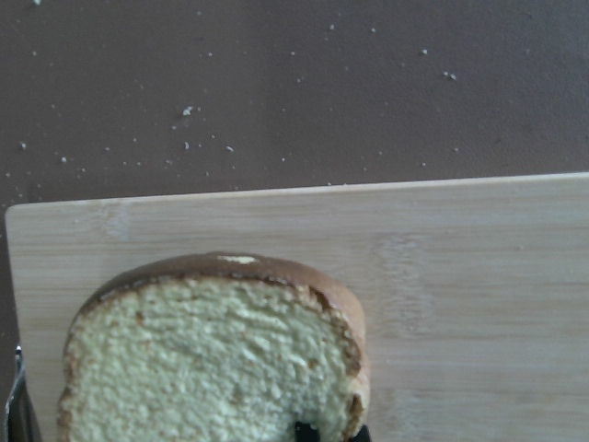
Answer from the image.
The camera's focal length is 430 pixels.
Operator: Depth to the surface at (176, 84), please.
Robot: 176 mm
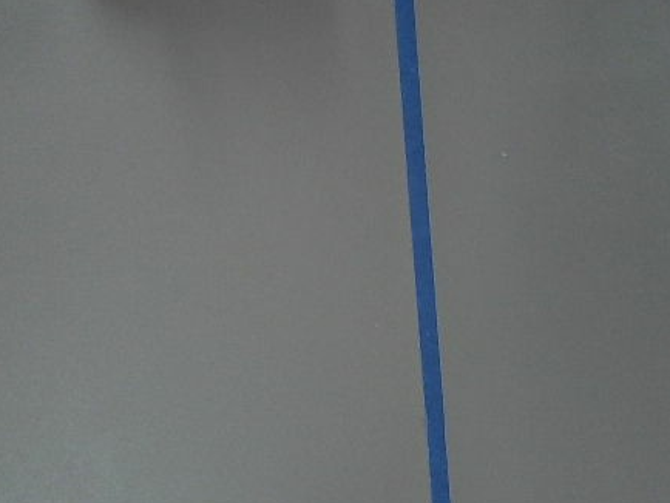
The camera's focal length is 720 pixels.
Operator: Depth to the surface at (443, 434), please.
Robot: 385 mm
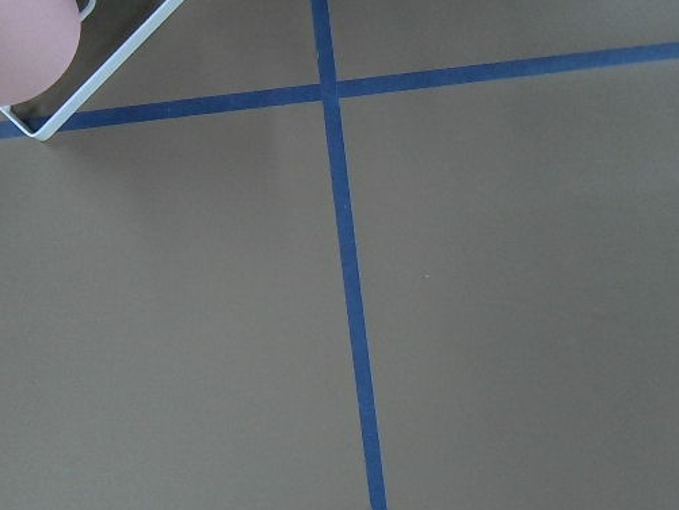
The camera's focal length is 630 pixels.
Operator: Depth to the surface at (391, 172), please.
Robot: 375 mm
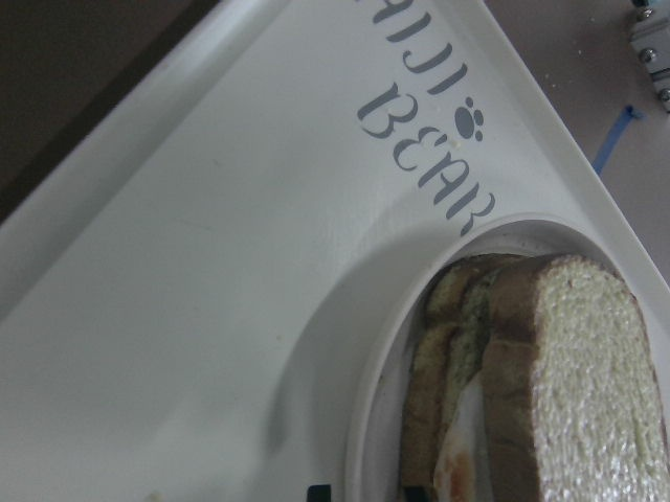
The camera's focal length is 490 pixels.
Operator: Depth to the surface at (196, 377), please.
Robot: 161 mm
